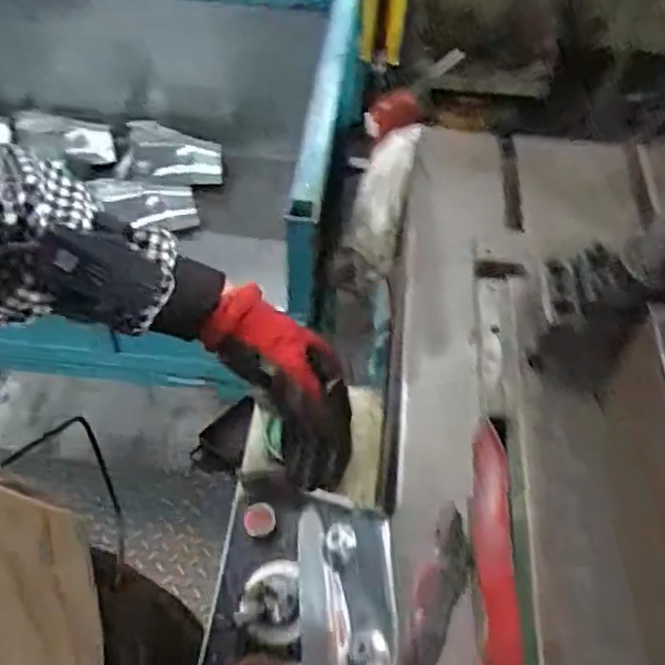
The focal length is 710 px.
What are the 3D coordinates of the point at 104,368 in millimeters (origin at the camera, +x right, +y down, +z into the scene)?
(-395, 62, 1236)

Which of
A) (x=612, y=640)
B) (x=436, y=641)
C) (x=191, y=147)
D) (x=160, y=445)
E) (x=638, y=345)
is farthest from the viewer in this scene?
(x=160, y=445)

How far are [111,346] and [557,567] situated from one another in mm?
900

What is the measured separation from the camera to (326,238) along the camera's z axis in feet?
4.913

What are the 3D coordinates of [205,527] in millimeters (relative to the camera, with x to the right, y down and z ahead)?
(-259, 398, 1455)

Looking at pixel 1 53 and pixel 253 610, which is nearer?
pixel 253 610

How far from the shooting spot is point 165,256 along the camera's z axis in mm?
470

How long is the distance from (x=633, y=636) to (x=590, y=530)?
0.070 m

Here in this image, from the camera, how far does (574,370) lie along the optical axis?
553mm

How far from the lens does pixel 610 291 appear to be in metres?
0.540

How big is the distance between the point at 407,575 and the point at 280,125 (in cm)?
118.2

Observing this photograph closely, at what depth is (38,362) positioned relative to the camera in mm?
1227

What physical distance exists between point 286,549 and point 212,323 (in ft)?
0.860

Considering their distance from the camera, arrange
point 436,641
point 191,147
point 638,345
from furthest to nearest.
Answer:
point 191,147 → point 436,641 → point 638,345

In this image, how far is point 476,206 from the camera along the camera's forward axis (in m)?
0.914

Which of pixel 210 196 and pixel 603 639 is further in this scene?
pixel 210 196

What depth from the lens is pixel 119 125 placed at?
1495 millimetres

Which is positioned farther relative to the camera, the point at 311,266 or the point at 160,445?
the point at 160,445

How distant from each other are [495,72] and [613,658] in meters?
2.201

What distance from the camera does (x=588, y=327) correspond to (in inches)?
21.72

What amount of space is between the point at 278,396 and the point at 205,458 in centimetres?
126.0

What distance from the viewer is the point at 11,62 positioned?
5.001ft

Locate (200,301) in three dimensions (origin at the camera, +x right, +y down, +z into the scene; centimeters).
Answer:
(-9.2, -2.2, 49.8)
